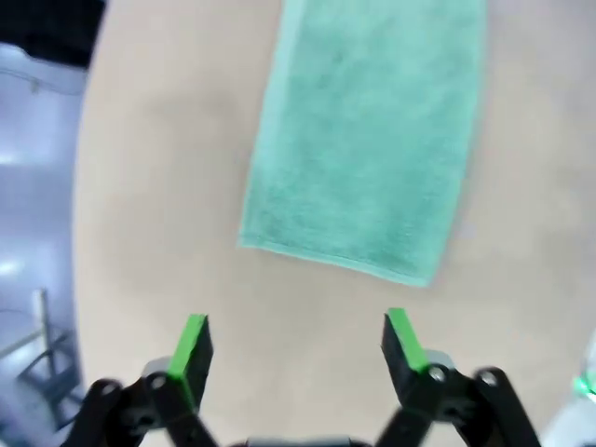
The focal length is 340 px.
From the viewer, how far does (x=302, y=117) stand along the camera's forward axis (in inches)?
10.47

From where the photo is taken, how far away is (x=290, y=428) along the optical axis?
1.042 ft

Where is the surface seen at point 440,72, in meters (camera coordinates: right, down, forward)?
(0.119, -0.130, 0.242)

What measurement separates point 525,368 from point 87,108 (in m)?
0.54

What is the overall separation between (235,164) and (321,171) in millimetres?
74

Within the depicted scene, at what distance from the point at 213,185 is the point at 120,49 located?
182 mm

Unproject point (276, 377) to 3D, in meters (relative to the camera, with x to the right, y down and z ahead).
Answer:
(-0.020, 0.145, 0.309)

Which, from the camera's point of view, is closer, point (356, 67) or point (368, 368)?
point (356, 67)

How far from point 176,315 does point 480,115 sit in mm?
337

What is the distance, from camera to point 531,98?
233 millimetres

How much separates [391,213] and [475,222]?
75 mm

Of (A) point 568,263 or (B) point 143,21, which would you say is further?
(B) point 143,21

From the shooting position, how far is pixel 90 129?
29.9 centimetres

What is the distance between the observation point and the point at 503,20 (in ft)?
0.73

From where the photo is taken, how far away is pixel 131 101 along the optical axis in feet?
0.94

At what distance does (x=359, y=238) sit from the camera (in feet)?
0.91

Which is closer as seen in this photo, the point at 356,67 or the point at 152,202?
the point at 356,67

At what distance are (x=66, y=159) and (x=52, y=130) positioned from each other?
19.1cm

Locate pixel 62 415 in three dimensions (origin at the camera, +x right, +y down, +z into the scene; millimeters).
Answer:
(-1079, 863, 1119)

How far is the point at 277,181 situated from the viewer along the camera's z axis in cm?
27.8

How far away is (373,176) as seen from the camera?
10.47 inches
